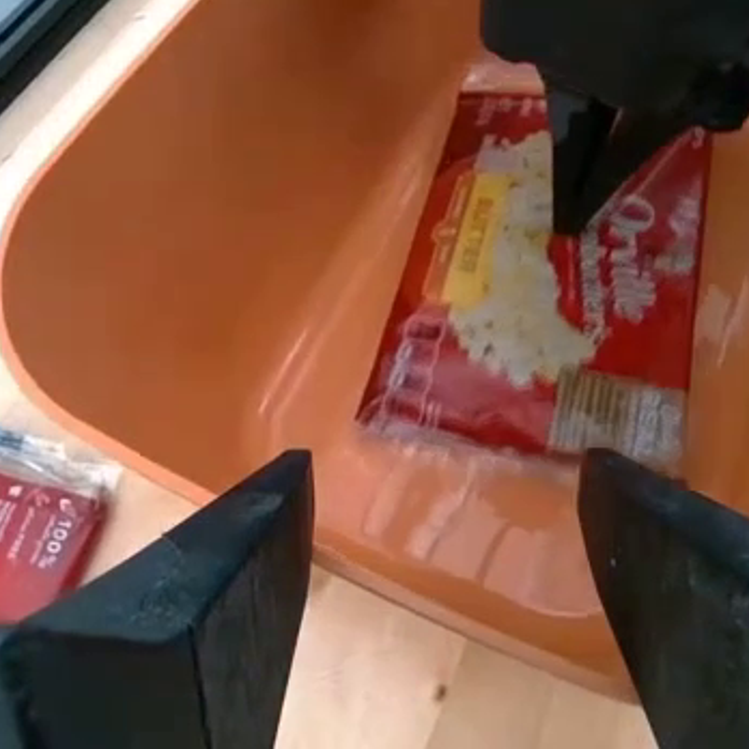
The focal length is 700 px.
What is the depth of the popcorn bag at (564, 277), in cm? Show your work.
Actual size ≈ 10.2 cm
Opposite edges: (409, 256), (694, 296)
Size in the image = √((694 - 409)² + (296 - 256)²) = 288 px
Distance from the camera = focal length × actual size / size in the image = 700 × 10.2 / 288 = 24.8 cm
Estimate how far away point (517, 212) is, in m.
0.264
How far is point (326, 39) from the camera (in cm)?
22.9
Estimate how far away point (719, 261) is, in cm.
25.3
